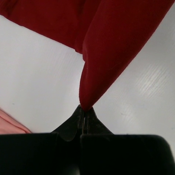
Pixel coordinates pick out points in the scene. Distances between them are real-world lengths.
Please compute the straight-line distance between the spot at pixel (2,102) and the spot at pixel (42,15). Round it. 11 inches
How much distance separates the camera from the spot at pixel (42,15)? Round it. 11 inches
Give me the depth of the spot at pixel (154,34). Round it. 10 inches
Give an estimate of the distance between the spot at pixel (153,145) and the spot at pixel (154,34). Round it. 11 inches
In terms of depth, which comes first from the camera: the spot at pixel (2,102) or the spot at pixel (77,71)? the spot at pixel (77,71)
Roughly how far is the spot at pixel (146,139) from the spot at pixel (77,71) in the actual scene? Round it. 12 inches
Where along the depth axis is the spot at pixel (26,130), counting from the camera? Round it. 17 inches
